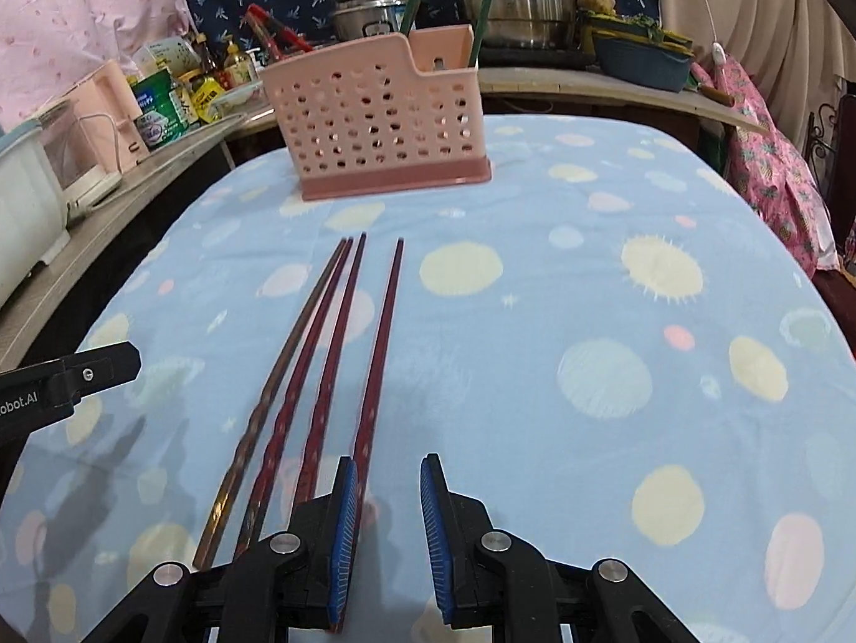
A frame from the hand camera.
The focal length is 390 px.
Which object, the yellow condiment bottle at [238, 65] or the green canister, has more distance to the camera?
the yellow condiment bottle
